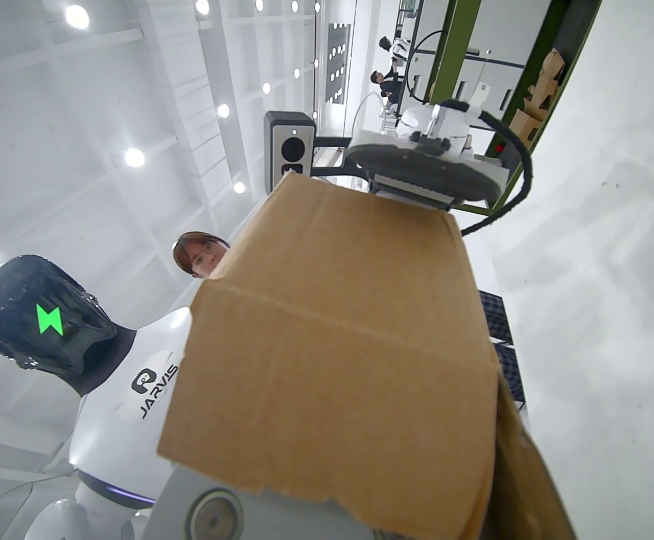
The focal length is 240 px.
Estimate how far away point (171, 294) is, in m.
4.189
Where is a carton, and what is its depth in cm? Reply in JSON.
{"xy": [330, 352], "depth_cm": 5.4}
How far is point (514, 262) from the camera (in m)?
0.395
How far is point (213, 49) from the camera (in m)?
3.623
